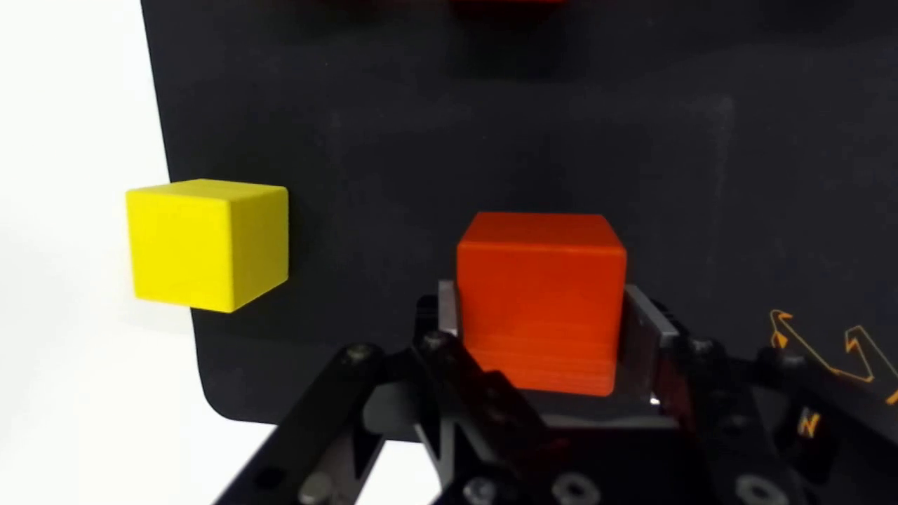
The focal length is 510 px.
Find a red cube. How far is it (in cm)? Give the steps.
Pixel: (541, 316)
Opposite edges: (460, 298), (621, 307)
Apparent size = √((621 - 460)² + (307 - 298)²) = 161 px
True size ≈ 5.0 cm
Distance from the camera = focal length × true size / apparent size = 510 × 5.0 / 161 = 15.8 cm
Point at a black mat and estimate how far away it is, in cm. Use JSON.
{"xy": [407, 154], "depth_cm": 24.1}
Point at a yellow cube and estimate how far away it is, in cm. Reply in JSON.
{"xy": [182, 245], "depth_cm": 21.5}
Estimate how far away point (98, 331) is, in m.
0.30
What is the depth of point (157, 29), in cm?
25.0
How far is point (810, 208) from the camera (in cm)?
21.6
